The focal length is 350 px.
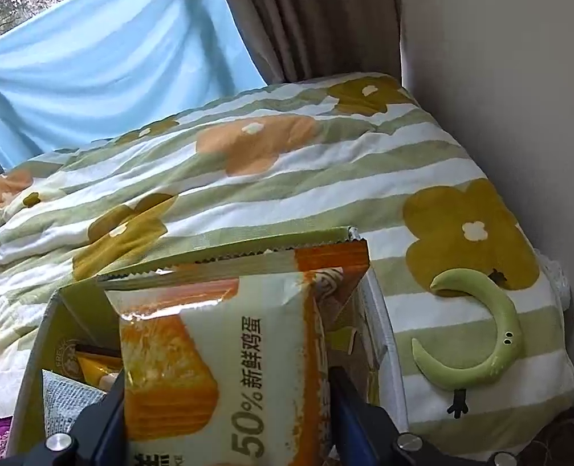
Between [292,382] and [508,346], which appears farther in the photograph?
[508,346]

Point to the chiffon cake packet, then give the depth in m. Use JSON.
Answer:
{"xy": [225, 403], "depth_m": 0.081}

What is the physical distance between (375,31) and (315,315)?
124.0 centimetres

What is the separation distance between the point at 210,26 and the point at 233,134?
62.4cm

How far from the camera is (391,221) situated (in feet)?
1.968

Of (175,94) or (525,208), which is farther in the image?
(175,94)

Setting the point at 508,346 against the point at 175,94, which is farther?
the point at 175,94

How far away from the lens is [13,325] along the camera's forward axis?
598mm

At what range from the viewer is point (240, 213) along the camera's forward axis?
2.220ft

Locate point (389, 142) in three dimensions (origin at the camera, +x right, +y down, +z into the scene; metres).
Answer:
(0.227, -0.201, 0.734)

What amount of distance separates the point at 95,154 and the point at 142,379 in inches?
42.10

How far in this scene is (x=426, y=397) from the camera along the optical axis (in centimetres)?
39.5

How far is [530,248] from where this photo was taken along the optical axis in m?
0.515

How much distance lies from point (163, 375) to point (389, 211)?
0.580m

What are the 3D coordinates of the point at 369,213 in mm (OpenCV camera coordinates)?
(149, -38, 622)

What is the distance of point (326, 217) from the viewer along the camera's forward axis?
25.12 inches

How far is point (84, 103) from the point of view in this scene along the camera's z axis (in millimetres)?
1173

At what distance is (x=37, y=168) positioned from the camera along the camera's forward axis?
1.012 m
